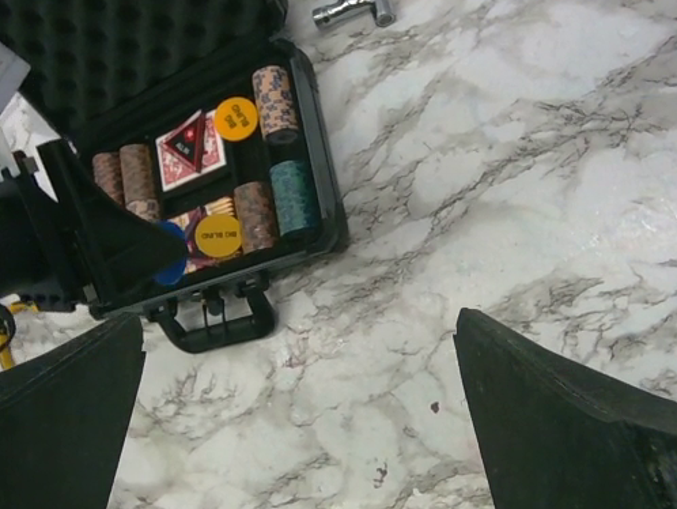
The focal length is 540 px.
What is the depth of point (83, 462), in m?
0.110
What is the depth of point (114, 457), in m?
0.128
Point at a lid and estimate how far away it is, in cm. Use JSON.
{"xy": [112, 7], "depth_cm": 54.2}
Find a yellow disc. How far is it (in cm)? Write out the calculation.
Pixel: (235, 115)
Edge pixels: (236, 97), (236, 140)
Span in pixels = 140 - 97 = 43 px
Physical span ≈ 4.8 cm
Distance from the camera = focal length * physical span / span in pixels = 540 * 4.8 / 43 = 60.3 cm
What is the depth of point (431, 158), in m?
0.485
